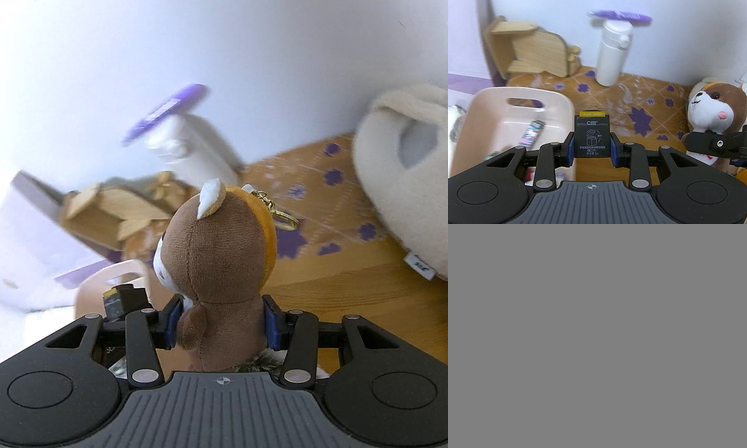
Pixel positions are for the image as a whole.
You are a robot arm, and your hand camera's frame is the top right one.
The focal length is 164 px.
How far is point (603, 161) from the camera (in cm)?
32.5
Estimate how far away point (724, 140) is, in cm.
9.5
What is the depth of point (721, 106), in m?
0.118
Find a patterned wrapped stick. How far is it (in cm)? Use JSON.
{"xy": [532, 134], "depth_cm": 31.4}
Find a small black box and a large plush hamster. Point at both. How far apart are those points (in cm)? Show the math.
Small black box: pixel (592, 136), depth ≈ 12.9 cm
Large plush hamster: pixel (718, 107), depth ≈ 12.0 cm
Offset across the image ≈ 12.0 cm
Depth offset = 12.9 - 12.0 = 0.9 cm
Total distance = sqrt(offset across the image^2 + depth offset^2) = sqrt(12.0^2 + 0.9^2) = 12.0 cm
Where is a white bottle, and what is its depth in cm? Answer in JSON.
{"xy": [613, 52], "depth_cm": 33.8}
